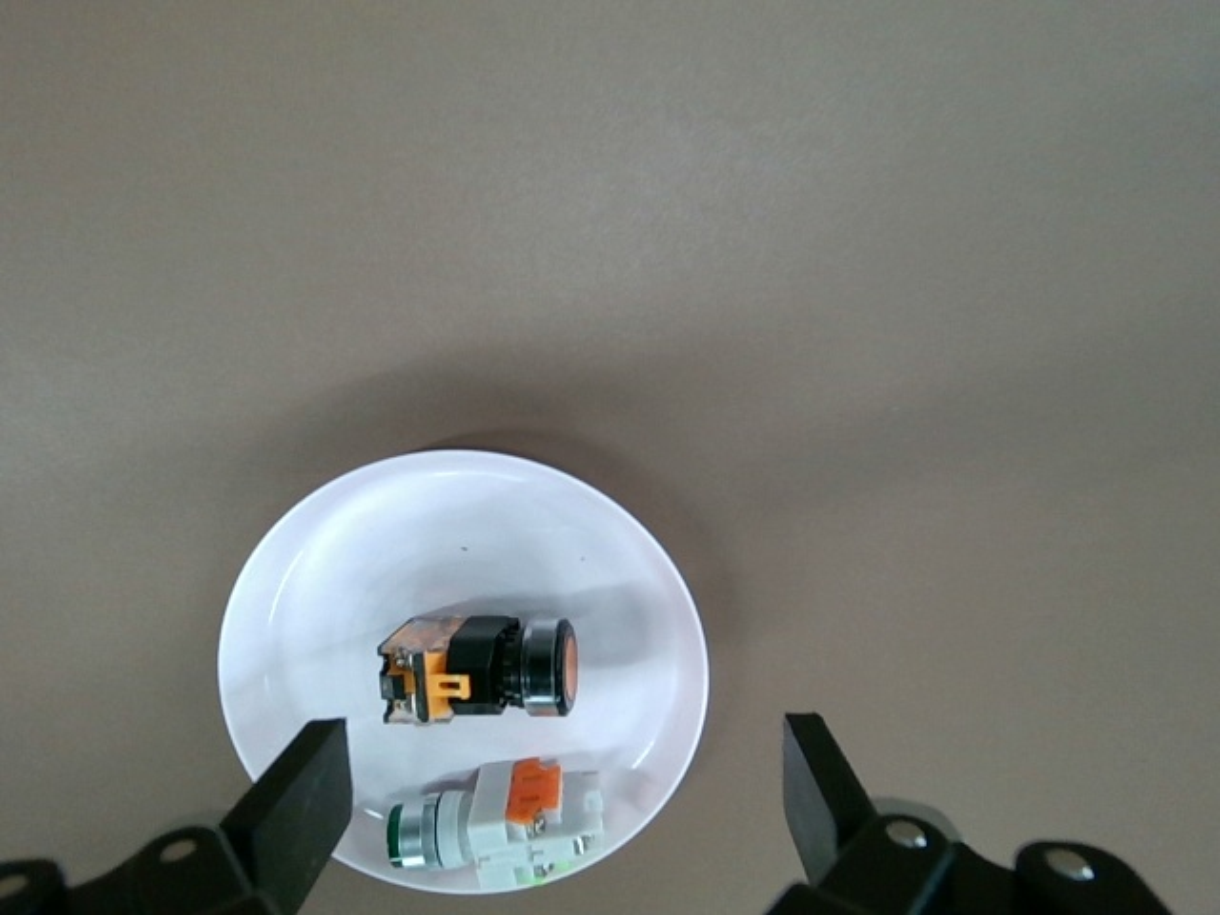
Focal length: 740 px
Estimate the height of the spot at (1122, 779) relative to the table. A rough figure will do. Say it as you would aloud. Zero centimetres
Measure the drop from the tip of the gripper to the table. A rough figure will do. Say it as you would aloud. Thirteen centimetres
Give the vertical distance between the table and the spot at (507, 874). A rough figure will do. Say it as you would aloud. Three centimetres
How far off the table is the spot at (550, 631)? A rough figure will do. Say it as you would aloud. Three centimetres
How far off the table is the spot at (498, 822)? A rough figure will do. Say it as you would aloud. Three centimetres
